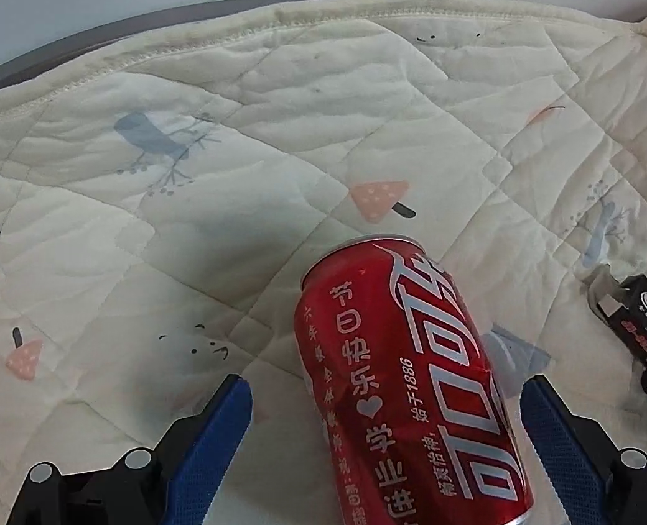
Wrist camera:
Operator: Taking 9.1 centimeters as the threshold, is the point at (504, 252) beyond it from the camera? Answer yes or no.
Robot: yes
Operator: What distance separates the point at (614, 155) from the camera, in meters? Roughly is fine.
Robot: 0.19 meters
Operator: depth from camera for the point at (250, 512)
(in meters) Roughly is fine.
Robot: 0.13 meters
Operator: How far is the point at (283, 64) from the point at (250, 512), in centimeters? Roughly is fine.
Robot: 18 centimeters
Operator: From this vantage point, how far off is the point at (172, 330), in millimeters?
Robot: 167 millimeters
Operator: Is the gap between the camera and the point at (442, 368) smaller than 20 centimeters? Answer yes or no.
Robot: yes
